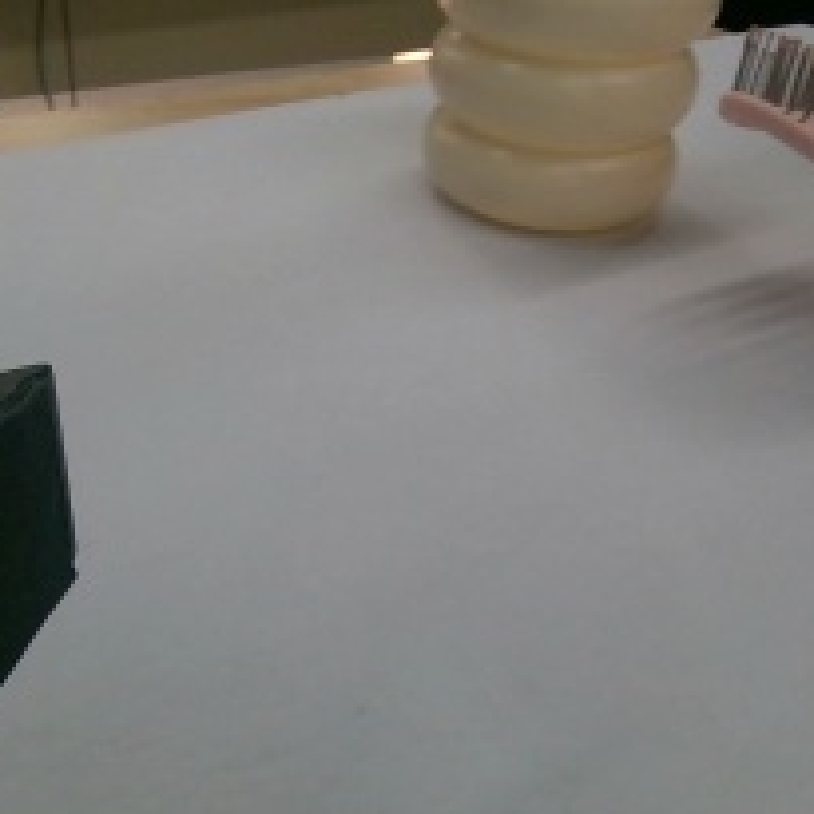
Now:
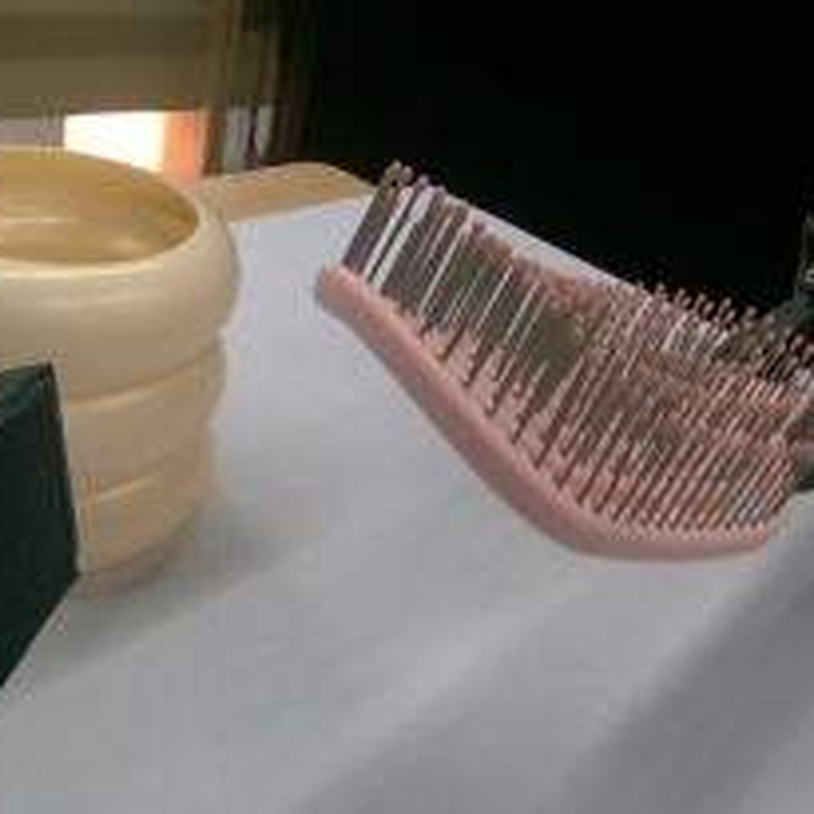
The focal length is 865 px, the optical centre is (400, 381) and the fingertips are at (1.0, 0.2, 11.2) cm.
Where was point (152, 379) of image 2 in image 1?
[648, 61]
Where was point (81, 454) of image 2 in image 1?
[588, 124]
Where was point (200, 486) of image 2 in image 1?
[664, 180]
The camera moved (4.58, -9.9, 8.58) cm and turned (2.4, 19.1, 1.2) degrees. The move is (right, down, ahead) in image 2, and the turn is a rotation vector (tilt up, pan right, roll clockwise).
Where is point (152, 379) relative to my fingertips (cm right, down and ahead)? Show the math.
In image 1: (648, 61)
Lens distortion: small
Without the rotation = (648, 61) rotated by (-2.4, -19.1, -1.2) degrees = (346, 111)
Disparity in y = 111 - 379 = -268 px
Pixels from centre = 111 - 381 = -270 px
Depth = (focal length * move down - pixels from centre * move ahead) / disparity = (865 * (-9.9) - (-270) * 8.58) / (-268) = (-8563.5 - (-2316.6)) / (-268) = -6246.9 / (-268) = 23.3 cm
Right of the camera = (x - centre x) * depth / focal length = (152 - 400) * 23.3 / 865 = -6.7 cm
Down from the camera = (y - centre y) * depth / focal length = (379 - 381) * 23.3 / 865 = -0.1 cm
Offset = (right, down, depth) - fingertips = (-6.7, -0.1, 23.3) - (1.0, 0.2, 11.2) = (-7.7, -0.3, 12.1) cm
Would the fingertips close on that exact spot? no
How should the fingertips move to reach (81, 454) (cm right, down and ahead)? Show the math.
In image 1: (588, 124)
Lens distortion: small
Without the rotation = (588, 124) rotated by (-2.4, -19.1, -1.2) degrees = (291, 166)
Disparity in y = 166 - 454 = -288 px
Pixels from centre = 166 - 381 = -215 px
Depth = (focal length * move down - pixels from centre * move ahead) / disparity = (865 * (-9.9) - (-215) * 8.58) / (-288) = (-8563.5 - (-1844.7)) / (-288) = -6718.8 / (-288) = 23.3 cm
Right of the camera = (x - centre x) * depth / focal length = (81 - 400) * 23.3 / 865 = -8.6 cm
Down from the camera = (y - centre y) * depth / focal length = (454 - 381) * 23.3 / 865 = 2.0 cm
Offset = (right, down, depth) - fingertips = (-8.6, 2.0, 23.3) - (1.0, 0.2, 11.2) = (-9.6, 1.8, 12.1) cm
Would the fingertips close on that exact spot? no
